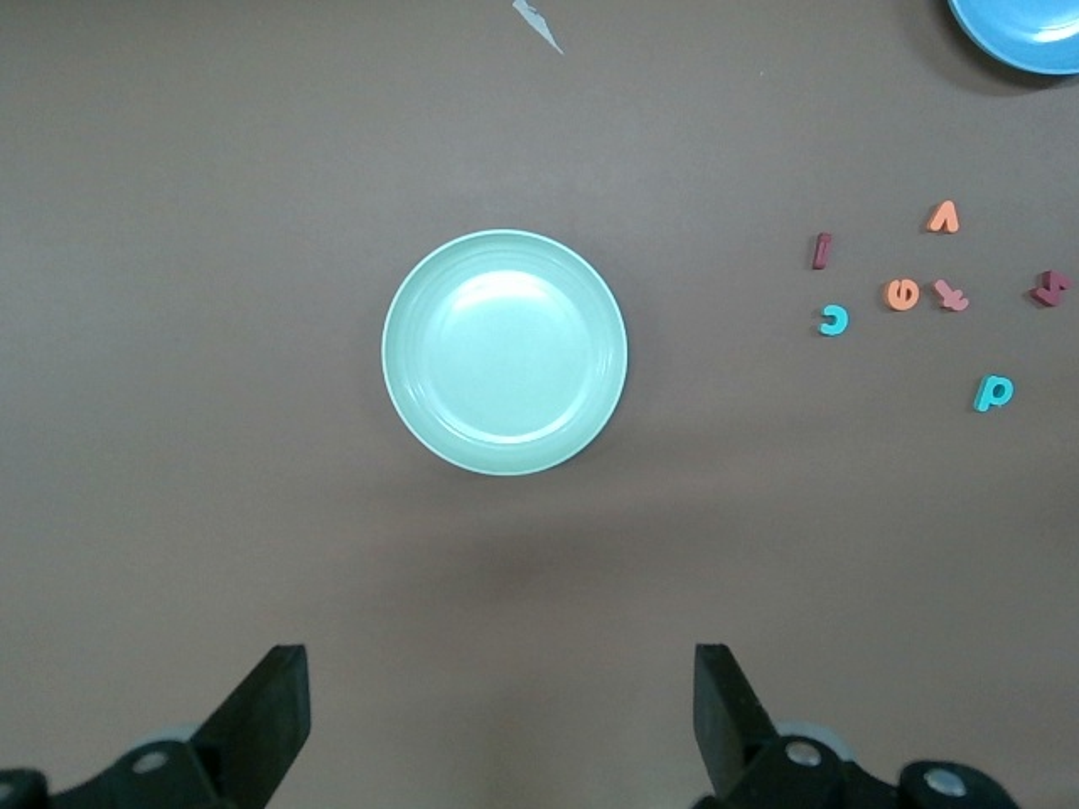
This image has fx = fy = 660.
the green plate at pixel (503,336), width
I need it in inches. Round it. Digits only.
8
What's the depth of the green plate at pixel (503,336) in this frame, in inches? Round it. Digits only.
21
